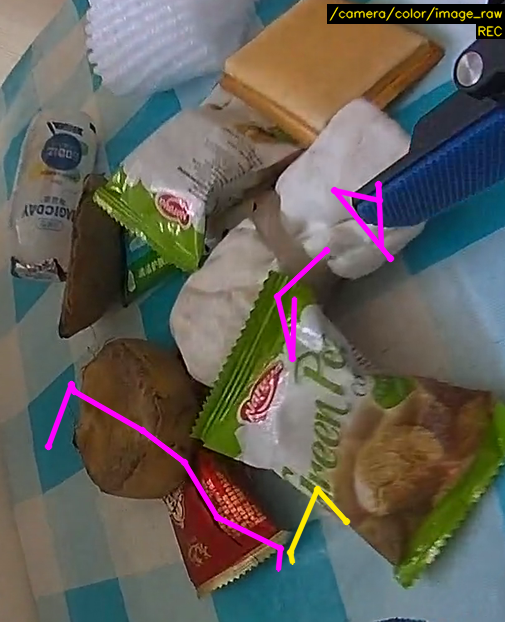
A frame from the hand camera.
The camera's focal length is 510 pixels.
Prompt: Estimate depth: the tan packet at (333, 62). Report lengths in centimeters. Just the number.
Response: 16.1

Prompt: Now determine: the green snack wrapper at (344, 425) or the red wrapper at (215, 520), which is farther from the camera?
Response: red wrapper

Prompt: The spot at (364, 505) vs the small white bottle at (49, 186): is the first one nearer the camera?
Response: Yep.

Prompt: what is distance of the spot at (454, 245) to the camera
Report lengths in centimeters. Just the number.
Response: 14.3

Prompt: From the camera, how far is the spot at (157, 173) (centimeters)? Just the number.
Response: 17.5

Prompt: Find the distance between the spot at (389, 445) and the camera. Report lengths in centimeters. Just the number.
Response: 12.2

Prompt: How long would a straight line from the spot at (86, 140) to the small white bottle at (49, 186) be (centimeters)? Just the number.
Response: 3.7

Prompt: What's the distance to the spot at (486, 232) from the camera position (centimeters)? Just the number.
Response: 13.7

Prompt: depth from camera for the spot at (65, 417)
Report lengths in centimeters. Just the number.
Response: 25.2

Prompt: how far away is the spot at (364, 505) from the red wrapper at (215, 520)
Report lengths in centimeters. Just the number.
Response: 5.7

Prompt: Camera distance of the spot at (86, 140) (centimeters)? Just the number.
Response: 26.1

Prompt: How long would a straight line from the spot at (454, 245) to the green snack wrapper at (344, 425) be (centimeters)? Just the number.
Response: 6.4

